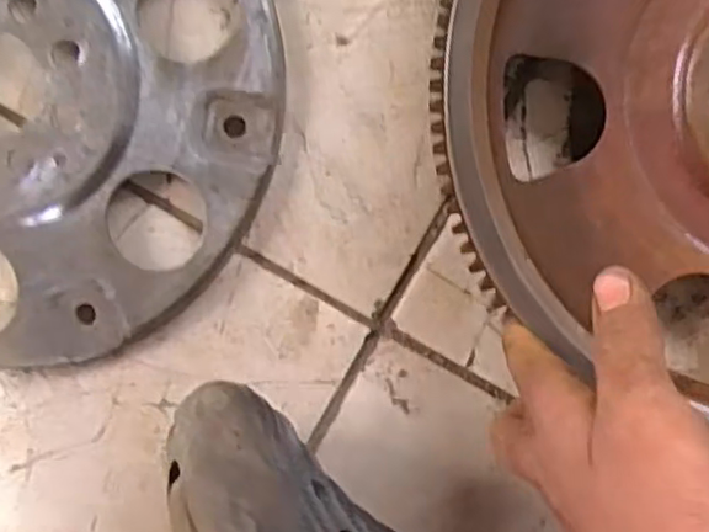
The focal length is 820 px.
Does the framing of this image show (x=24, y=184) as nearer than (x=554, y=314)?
No

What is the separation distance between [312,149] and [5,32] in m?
0.15

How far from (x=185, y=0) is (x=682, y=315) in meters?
0.28

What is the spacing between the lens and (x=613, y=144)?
357 millimetres

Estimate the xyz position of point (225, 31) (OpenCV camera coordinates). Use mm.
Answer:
(-60, -111, 389)

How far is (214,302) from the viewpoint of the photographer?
0.40 meters

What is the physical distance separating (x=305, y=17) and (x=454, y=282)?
0.469ft

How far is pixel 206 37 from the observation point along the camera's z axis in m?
0.39

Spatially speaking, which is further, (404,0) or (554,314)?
(404,0)

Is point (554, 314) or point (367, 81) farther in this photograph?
point (367, 81)

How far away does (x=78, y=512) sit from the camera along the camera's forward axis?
0.41 meters

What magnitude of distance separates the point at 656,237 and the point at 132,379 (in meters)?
0.26

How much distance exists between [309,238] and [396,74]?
0.09 m

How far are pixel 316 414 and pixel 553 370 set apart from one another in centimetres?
14.5

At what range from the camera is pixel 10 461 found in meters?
0.42

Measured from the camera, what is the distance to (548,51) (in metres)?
0.36

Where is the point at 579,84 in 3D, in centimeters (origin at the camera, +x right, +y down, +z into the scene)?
(10.4, -8.4, 37.8)

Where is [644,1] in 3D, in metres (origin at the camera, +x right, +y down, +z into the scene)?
(0.125, -0.113, 0.352)

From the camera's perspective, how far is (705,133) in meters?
0.35

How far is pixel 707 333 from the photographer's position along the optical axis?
377 millimetres

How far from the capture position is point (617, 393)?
0.771ft
